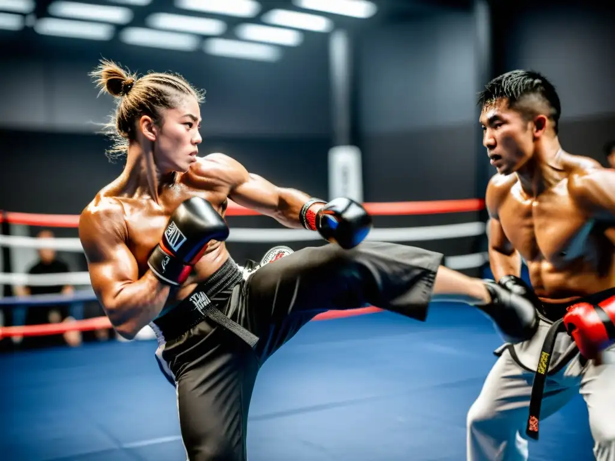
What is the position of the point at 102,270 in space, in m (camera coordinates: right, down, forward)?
(-0.57, 0.11, 1.68)

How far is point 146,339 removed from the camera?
16.8 ft

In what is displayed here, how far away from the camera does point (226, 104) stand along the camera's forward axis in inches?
271

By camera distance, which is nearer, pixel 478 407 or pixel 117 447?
pixel 478 407

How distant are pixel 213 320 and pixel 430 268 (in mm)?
664

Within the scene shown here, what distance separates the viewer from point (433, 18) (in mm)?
7000

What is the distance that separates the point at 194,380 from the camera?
176 centimetres

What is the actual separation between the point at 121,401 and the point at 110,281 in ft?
6.58

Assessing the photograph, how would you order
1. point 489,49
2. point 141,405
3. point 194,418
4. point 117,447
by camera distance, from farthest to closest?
point 489,49
point 141,405
point 117,447
point 194,418

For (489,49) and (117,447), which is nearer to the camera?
(117,447)

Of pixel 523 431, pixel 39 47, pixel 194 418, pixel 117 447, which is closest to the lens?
pixel 194 418

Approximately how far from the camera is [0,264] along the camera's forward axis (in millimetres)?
4773

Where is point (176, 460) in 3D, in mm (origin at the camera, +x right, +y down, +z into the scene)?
(-551, 969, 2566)

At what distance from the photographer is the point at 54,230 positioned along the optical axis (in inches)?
226

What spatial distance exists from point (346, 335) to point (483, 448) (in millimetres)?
3159

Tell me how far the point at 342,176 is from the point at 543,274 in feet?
15.0

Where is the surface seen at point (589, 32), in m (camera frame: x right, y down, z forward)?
(2.76, -1.94, 5.96)

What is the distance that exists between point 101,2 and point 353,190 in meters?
3.12

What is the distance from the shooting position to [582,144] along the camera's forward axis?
237 inches

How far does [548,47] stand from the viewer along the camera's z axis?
6289 millimetres

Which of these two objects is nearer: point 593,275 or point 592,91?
point 593,275

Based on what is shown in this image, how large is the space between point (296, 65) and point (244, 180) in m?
5.62

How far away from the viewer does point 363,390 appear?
3512 mm
